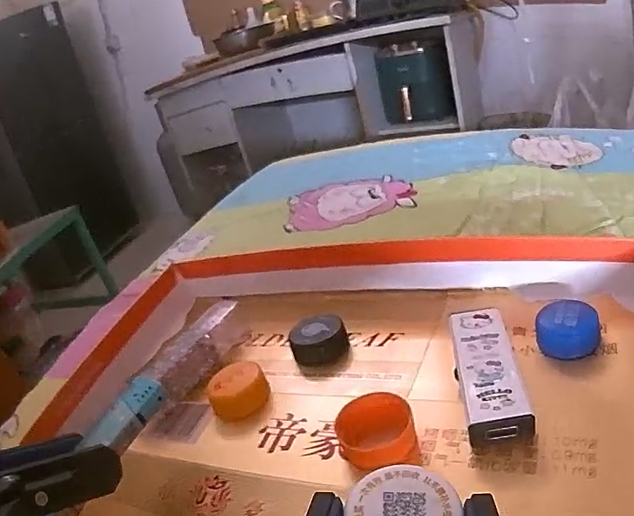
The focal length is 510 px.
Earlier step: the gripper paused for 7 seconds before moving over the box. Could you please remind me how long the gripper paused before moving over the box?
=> 7 seconds
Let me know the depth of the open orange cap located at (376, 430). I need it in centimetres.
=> approximately 18.2 cm
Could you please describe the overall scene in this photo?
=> A shallow box with a gold printed base and a red-orange rim sits on a table covered with a colourful cartoon-animal cloth. Inside it are several bottle caps, a white Hello Kitty device and a clear tube-like item with a blue part. Behind the table there is a kitchen counter with various items on it, and a tall dark cabinet or fridge stands to the left.
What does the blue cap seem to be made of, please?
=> Plastic
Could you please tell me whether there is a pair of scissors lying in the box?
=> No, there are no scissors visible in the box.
